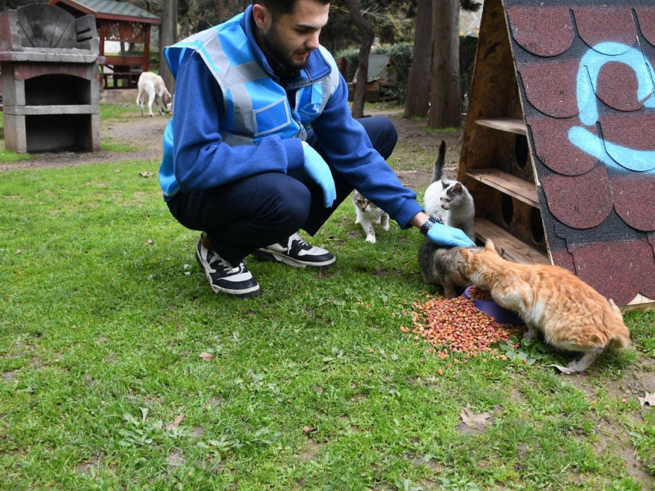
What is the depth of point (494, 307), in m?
3.090
